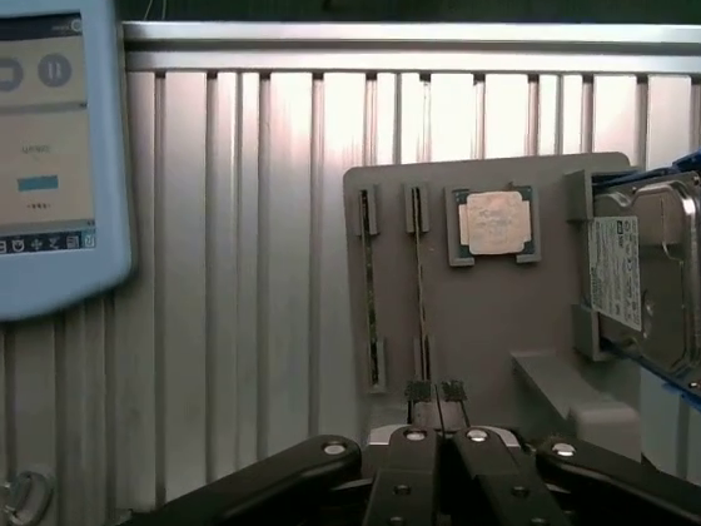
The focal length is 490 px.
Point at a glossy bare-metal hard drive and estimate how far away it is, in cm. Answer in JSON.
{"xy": [669, 278], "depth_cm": 23.2}
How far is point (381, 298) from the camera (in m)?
0.360
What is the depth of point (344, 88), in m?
0.367
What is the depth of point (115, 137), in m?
0.341
